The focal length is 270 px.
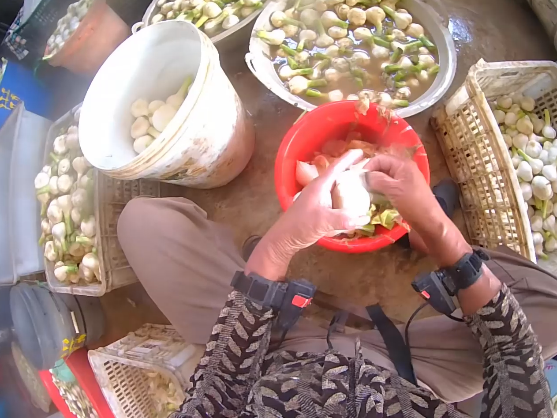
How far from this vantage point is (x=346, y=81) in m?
0.60

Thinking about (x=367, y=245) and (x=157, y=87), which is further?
(x=157, y=87)

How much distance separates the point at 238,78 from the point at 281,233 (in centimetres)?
66.4

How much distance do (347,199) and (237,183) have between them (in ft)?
1.69

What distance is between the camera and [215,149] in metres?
0.55

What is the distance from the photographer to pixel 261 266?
1.085ft

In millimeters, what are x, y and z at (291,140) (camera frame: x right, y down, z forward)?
(22, -131, 508)

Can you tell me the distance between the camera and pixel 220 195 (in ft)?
2.66

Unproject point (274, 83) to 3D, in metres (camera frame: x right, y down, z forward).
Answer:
(-0.020, -0.292, 0.582)

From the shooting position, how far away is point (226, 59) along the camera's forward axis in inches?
30.00

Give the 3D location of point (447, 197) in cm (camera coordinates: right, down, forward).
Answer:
(43.4, -3.6, 60.2)

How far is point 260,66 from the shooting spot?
0.60 meters

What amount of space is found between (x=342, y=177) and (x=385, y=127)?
0.25 meters

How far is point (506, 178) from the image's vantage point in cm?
39.0

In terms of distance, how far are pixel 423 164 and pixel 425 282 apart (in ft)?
0.83

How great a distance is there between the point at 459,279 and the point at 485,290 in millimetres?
40

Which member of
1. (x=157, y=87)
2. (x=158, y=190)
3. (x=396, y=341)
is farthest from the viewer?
(x=158, y=190)

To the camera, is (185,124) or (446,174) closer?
(185,124)

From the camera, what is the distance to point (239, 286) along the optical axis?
330 mm

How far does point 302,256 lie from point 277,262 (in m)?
0.40

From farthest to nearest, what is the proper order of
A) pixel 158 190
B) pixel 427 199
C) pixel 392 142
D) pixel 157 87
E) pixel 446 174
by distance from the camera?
1. pixel 158 190
2. pixel 446 174
3. pixel 157 87
4. pixel 392 142
5. pixel 427 199

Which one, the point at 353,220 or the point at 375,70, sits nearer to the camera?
the point at 353,220

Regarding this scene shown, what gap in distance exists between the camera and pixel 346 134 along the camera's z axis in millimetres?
591
